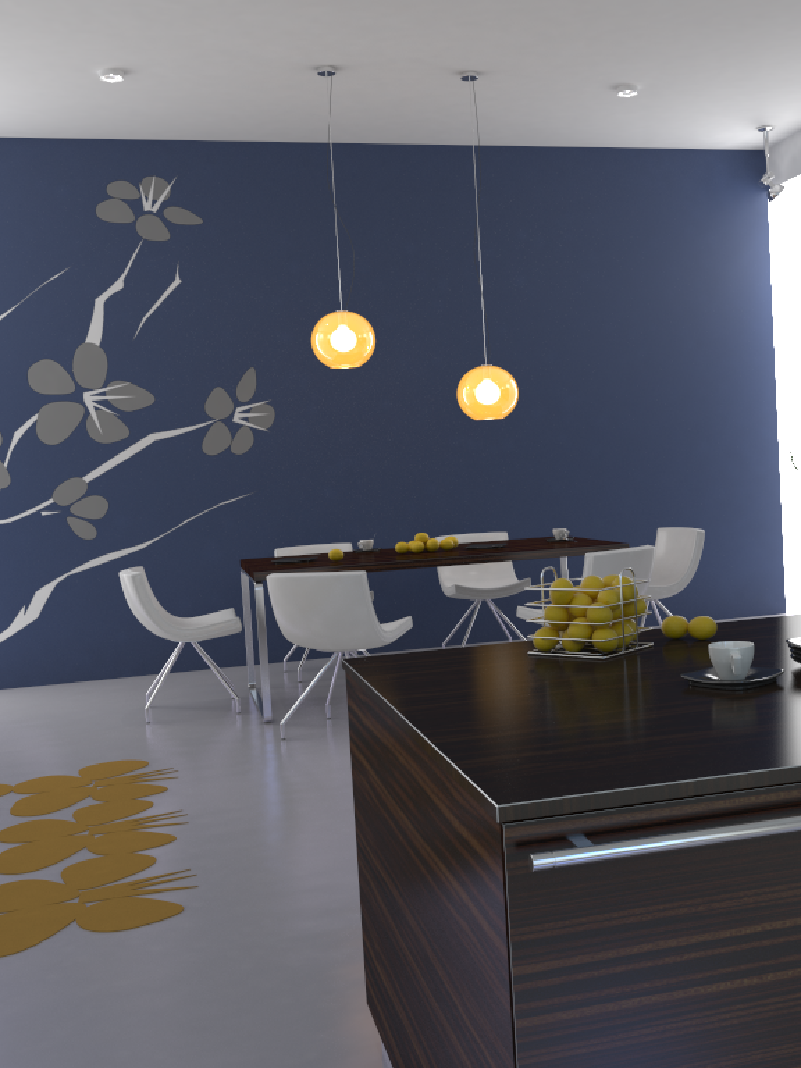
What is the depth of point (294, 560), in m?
6.84
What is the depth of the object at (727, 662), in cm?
214.5
